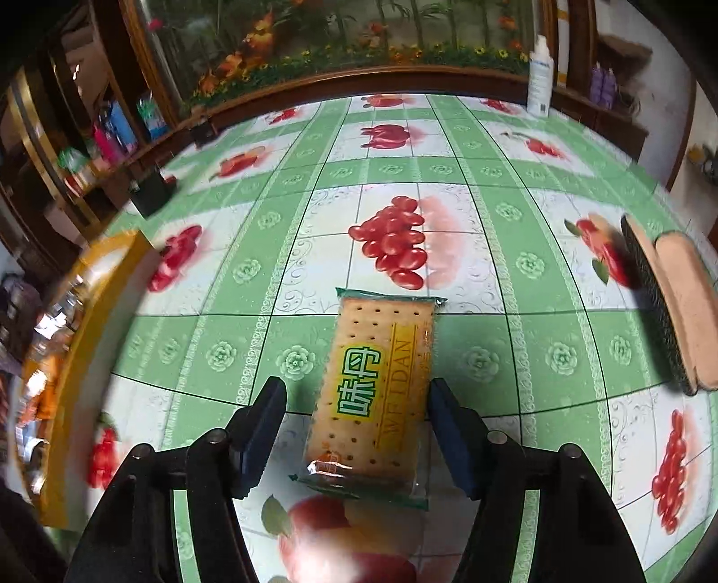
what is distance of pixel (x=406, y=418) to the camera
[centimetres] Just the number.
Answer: 10.6
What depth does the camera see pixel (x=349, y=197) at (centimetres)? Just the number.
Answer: 22.4
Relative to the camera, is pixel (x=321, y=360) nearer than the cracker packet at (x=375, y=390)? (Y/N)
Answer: N.
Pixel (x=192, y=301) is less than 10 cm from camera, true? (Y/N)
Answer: N.
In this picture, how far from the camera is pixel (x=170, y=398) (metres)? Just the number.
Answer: 0.145
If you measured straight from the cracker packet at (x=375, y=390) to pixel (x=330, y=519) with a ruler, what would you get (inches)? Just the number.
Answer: 2.6
